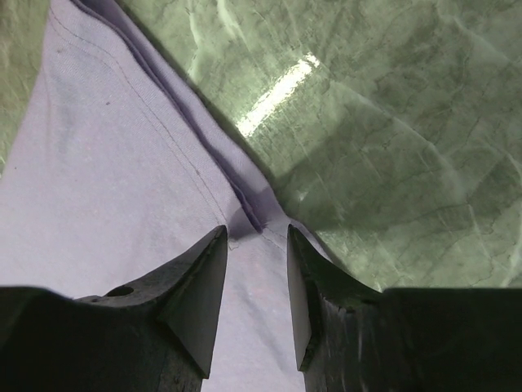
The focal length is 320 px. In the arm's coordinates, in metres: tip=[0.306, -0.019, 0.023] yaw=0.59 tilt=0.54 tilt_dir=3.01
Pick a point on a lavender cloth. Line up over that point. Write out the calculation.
Lavender cloth: at (122, 173)
Spot straight below the gripper: (264, 223)
Gap right in the image ≈ -0.089 m
Gap up in the image ≈ 0.009 m
Image right, in the arm's axes = (cos(yaw), sin(yaw)) = (cos(0.59), sin(0.59)) = (0.831, 0.556)
Image up, in the arm's axes = (-sin(yaw), cos(yaw)) = (-0.556, 0.831)
Move = gap right · image right + gap up · image up = -0.089 · (0.831, 0.556) + 0.009 · (-0.556, 0.831) = (-0.079, -0.042) m
Target = tip + move = (0.306, -0.019) + (-0.079, -0.042) = (0.227, -0.061) m
Distance to move = √((-0.079)² + (-0.042)²) = 0.089 m
Already lined up (within 0.02 m)? 0.089 ≥ 0.02, so no
